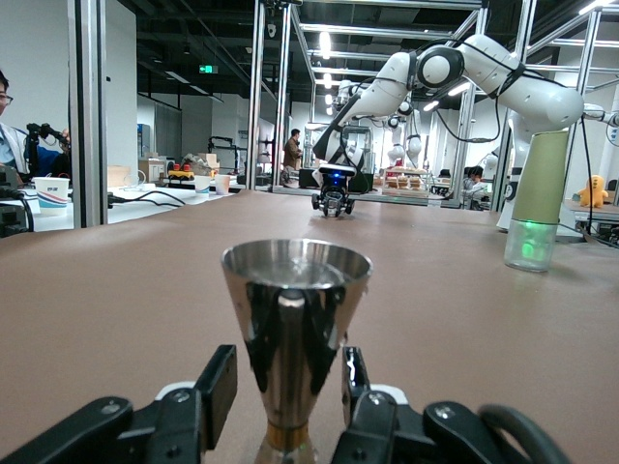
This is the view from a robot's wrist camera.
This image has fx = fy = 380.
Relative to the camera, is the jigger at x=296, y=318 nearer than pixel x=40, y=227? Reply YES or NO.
YES
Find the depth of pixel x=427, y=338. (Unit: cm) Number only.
34.6
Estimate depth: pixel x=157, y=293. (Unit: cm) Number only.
40.4
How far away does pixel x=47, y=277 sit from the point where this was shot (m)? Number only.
0.425
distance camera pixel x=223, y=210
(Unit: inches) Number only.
43.3
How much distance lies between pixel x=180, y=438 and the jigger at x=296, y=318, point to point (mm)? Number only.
41
